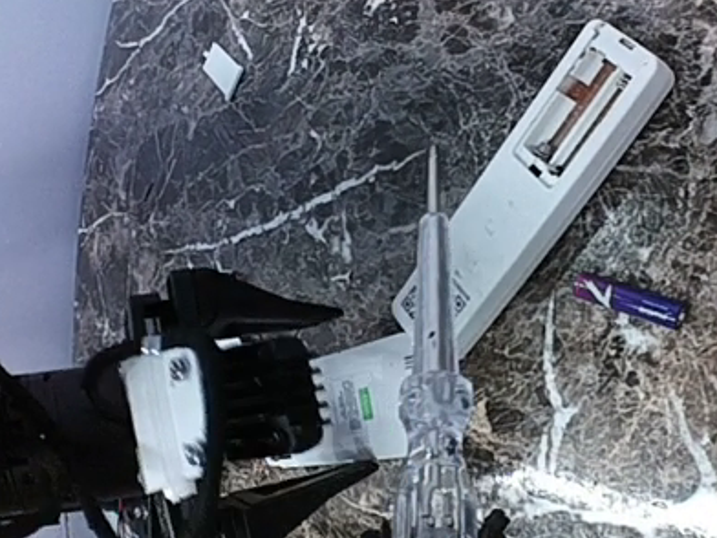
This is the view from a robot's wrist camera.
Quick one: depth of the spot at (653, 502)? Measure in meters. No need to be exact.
0.20 m
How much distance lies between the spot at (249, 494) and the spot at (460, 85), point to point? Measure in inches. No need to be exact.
8 in
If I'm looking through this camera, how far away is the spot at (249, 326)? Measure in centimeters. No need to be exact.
26 cm
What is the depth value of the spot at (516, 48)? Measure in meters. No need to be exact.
0.25 m
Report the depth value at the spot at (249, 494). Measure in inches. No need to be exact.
10 in
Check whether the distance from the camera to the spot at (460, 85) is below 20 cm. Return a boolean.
false
